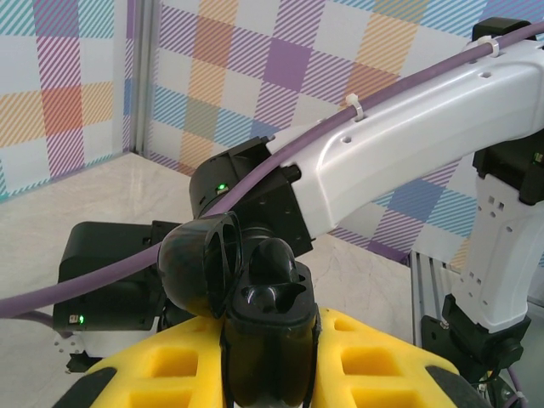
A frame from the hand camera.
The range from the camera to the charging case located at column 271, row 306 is 7.6cm.
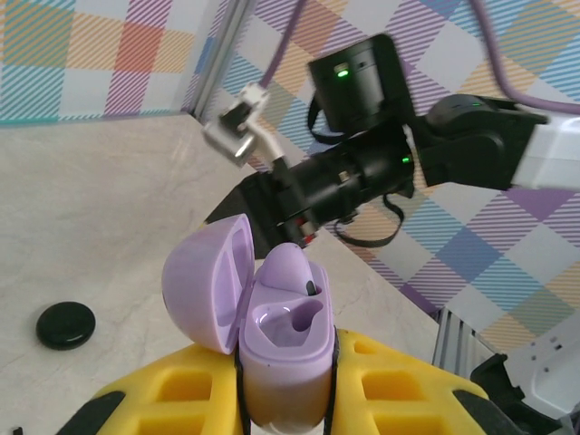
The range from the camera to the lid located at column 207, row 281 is 6.6cm.
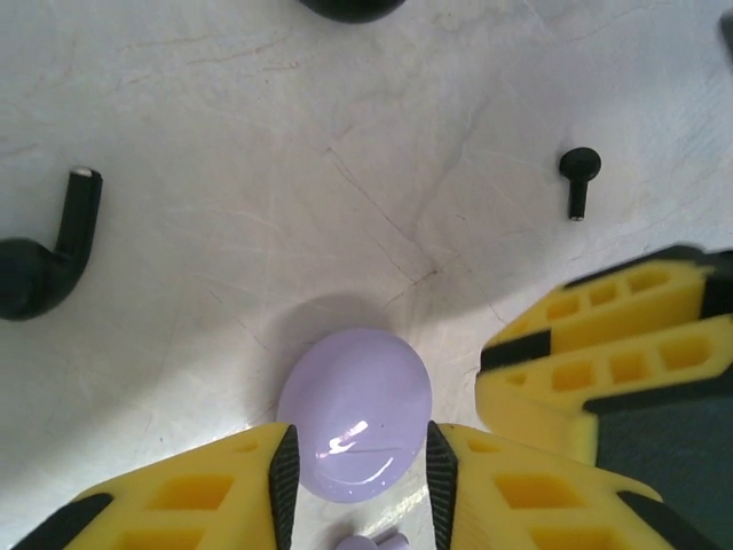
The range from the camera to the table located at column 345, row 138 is 13.2cm.
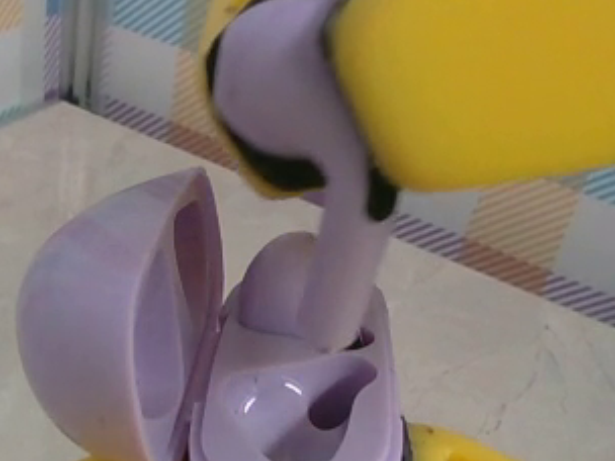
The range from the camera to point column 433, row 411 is 56.0cm.
